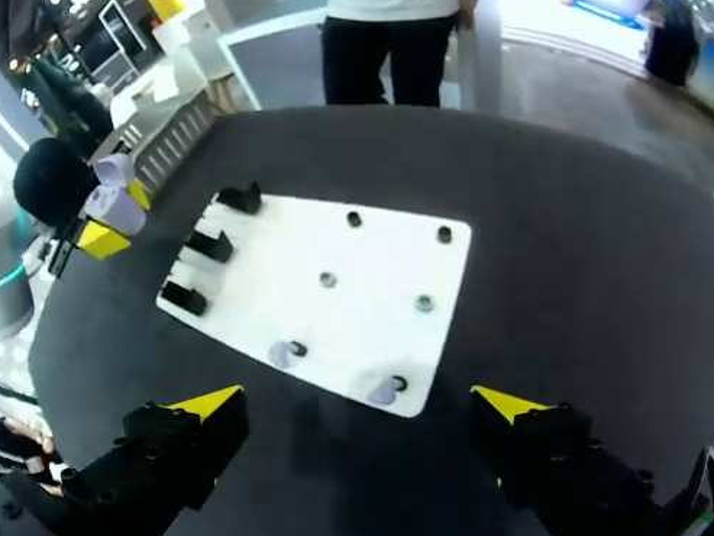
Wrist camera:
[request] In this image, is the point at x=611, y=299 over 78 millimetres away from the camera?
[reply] Yes
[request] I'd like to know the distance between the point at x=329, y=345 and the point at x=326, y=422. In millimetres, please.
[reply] Approx. 58 millimetres
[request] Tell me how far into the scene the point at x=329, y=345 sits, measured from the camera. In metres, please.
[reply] Approx. 0.224 metres
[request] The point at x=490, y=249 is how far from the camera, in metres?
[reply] Approx. 0.232 metres
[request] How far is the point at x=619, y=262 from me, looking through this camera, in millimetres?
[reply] Approx. 191 millimetres
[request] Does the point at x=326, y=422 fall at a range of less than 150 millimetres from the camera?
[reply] No
